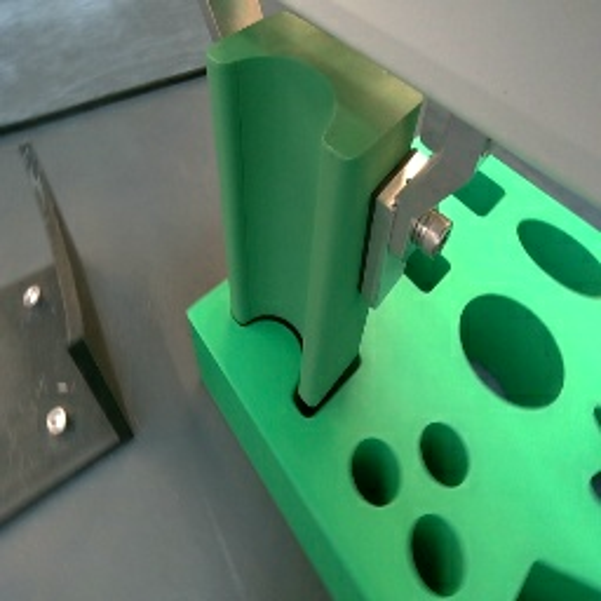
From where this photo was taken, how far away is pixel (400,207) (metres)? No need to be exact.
0.11
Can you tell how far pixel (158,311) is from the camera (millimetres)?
248
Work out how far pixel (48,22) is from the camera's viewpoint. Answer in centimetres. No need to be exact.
34
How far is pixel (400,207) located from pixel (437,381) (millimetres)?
93
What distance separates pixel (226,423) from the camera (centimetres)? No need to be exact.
21
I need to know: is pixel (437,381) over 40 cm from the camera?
No
